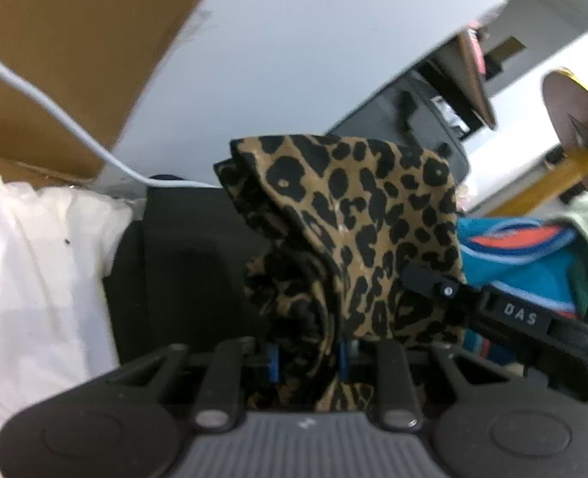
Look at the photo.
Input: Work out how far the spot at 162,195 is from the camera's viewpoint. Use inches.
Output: 11.2
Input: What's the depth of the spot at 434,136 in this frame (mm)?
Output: 601
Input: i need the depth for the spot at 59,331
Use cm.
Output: 18.0
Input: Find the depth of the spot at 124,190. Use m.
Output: 0.286
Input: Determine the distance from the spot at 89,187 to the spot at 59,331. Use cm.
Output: 14.9
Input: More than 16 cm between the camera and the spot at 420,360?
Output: Nope.
